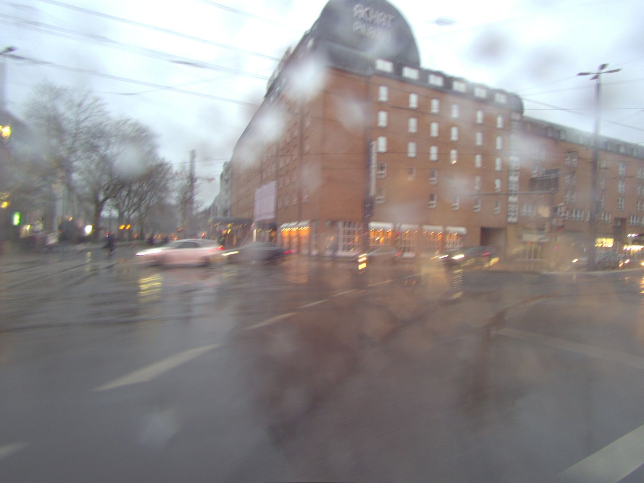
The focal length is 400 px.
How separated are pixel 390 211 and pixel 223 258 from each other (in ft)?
90.7

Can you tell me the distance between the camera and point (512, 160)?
5573 centimetres

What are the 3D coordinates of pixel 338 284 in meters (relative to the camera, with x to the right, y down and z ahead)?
(0.50, 1.30, 12.41)

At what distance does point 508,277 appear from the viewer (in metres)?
24.1

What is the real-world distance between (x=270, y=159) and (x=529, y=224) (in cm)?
3981

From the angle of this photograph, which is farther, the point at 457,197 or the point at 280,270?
the point at 457,197

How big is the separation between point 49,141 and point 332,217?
29812 millimetres

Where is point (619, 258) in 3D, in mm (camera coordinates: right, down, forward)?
(23968, 1322, 32398)

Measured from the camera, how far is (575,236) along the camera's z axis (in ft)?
204

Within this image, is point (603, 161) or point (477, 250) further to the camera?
point (603, 161)

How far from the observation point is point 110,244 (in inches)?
1293

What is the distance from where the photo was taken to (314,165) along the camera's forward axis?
43076 mm

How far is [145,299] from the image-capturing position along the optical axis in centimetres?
862

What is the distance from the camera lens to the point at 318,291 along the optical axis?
34.8ft

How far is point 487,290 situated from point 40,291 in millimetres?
22747

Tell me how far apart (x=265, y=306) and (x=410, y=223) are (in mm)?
40355

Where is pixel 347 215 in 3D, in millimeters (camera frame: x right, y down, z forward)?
(2773, -2726, 43285)

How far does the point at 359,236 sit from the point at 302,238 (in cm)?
717

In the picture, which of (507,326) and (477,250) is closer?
(507,326)

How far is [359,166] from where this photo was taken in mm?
43689

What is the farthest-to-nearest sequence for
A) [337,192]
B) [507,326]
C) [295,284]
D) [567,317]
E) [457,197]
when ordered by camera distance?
[457,197] → [337,192] → [295,284] → [567,317] → [507,326]

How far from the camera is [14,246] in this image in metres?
28.0

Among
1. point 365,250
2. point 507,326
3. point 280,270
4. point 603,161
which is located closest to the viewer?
point 507,326
